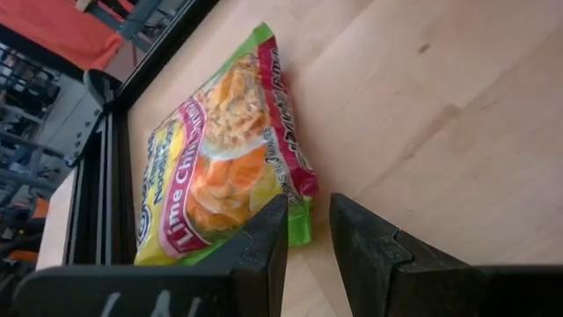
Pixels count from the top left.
Is the packet at <227, 161> left or right of the robot hand?
Answer:
left
Along the approach axis only, how far from the fingertips to the packet at <227, 161>? Answer in cm.
Answer:
2.3
How big a vertical shift, in the gripper frame, aims the gripper at the packet at <227, 161>? Answer in cm. Count up as positive.
Answer:
+1.2
